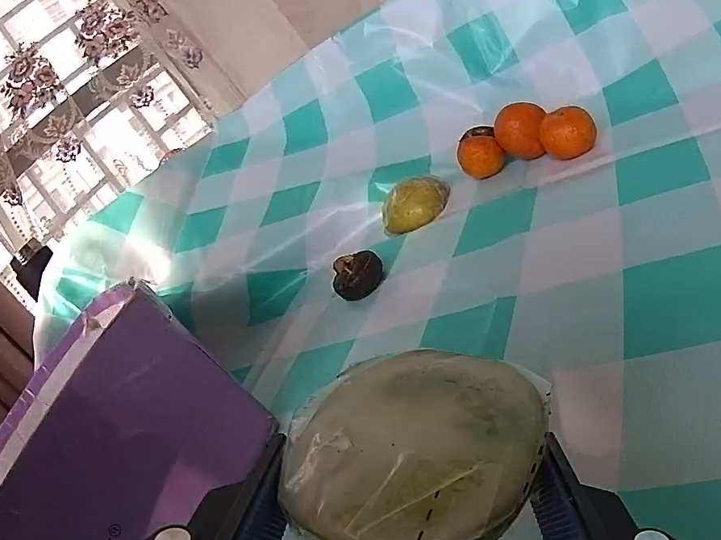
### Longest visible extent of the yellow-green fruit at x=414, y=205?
6.2 centimetres

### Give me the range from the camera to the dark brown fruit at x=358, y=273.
34.3 centimetres

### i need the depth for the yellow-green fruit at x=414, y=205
38.1 centimetres

